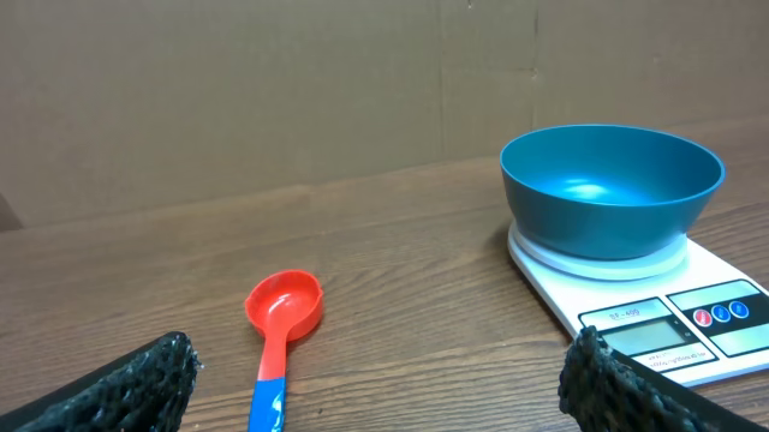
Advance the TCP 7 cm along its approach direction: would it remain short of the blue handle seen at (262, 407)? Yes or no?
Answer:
yes
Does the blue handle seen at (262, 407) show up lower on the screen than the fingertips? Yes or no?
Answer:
Yes.
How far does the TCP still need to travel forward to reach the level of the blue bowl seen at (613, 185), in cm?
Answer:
29.7 cm from the fingertips.
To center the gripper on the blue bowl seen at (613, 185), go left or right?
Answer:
Right.
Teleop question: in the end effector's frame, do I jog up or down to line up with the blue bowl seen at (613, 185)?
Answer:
You'd move down.
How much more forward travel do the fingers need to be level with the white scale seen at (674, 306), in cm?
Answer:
That'd be 15.8 cm.
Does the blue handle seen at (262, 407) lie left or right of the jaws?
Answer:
I'm going with left.
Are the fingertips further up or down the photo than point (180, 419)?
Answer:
In the photo, the fingertips appear further up.
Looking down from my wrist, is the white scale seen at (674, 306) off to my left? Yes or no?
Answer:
no
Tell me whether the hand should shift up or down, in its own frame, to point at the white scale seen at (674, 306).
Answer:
You'd move down.
